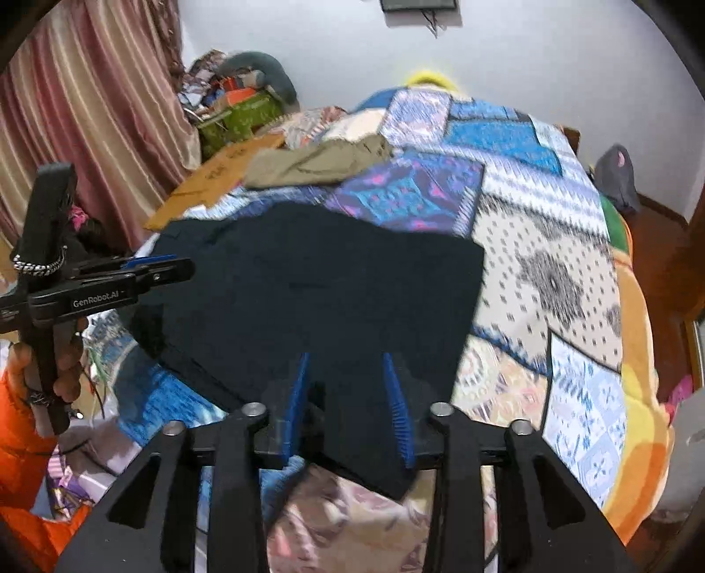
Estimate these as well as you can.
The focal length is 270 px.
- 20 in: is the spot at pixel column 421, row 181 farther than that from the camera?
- nope
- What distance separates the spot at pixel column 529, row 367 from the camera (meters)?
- about 0.166 m
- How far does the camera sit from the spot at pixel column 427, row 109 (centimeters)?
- about 59.3 cm
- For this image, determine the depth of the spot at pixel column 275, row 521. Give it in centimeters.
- about 10.1 cm
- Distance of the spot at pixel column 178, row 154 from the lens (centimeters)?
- about 139.2 cm
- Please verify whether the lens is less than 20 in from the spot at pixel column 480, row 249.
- yep
